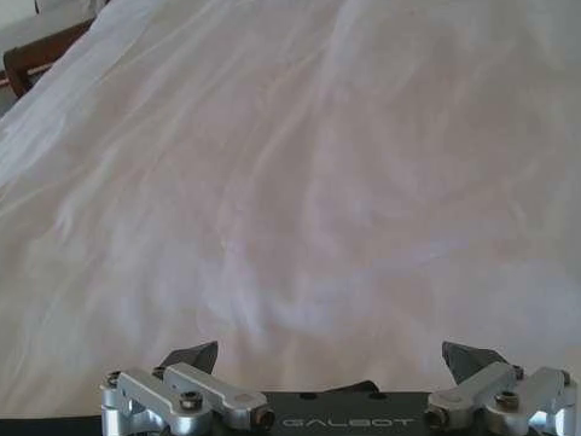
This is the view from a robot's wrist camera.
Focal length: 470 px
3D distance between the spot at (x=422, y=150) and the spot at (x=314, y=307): 14.4 cm
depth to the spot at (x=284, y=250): 33.0 cm
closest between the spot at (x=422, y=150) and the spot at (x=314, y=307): the spot at (x=314, y=307)
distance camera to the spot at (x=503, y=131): 32.8 cm
